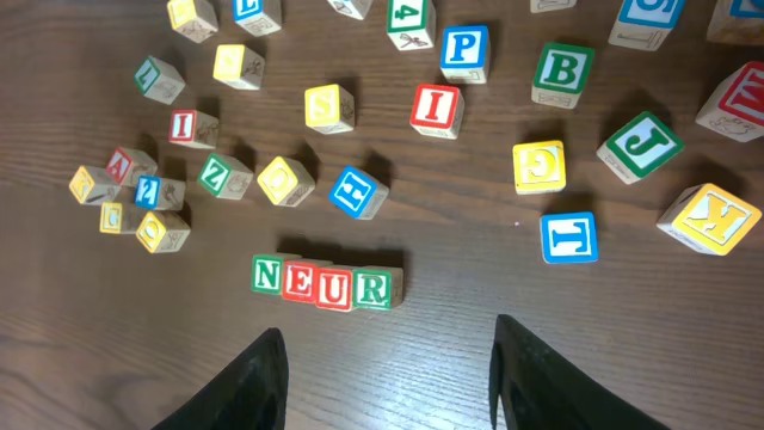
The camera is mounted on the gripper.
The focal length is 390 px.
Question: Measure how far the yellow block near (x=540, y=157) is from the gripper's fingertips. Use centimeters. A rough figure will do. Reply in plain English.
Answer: My estimate: 20 cm.

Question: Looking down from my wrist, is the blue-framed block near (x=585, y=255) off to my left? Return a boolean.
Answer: false

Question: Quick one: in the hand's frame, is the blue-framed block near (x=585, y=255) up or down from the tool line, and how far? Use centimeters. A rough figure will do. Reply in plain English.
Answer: You'd move 5 cm down.

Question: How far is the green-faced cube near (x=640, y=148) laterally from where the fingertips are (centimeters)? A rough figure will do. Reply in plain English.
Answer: Around 15 cm right.

